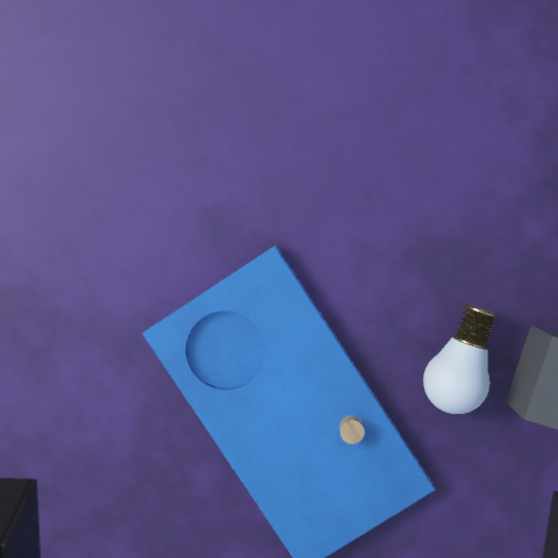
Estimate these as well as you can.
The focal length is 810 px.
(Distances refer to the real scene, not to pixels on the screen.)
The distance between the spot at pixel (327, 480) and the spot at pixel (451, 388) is 6 centimetres.
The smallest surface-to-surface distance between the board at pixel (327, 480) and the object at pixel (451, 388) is 2 centimetres.
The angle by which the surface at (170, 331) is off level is 0 degrees.
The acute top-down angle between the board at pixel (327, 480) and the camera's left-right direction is 57 degrees.
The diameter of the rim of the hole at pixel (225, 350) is 3 centimetres.
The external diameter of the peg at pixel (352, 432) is 1 centimetre.
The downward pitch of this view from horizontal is 85 degrees.
